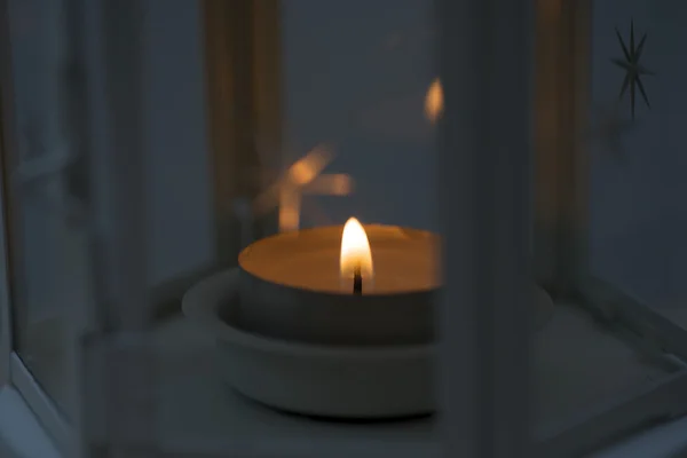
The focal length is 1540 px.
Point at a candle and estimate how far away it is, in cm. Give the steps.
Location: (332, 287)
Edge pixels: (241, 287), (437, 283)
Apparent size = √((437 - 241)² + (287 - 283)²) = 196 px
Actual size ≈ 4.3 cm
Distance from the camera = focal length × actual size / apparent size = 1540 × 4.3 / 196 = 33.8 cm
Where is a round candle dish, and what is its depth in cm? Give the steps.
Location: (313, 362)
Edge pixels: (186, 314), (433, 396)
Apparent size = √((433 - 186)² + (396 - 314)²) = 260 px
Actual size ≈ 5.1 cm
Distance from the camera = focal length × actual size / apparent size = 1540 × 5.1 / 260 = 30.2 cm
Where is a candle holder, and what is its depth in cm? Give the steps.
Location: (330, 321)
Edge pixels: (186, 314), (543, 324)
Apparent size = √((543 - 186)² + (324 - 314)²) = 357 px
Actual size ≈ 7.2 cm
Distance from the camera = focal length × actual size / apparent size = 1540 × 7.2 / 357 = 31.1 cm
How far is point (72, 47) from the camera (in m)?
0.282
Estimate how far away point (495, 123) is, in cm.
24.6
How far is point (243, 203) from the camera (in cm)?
38.3
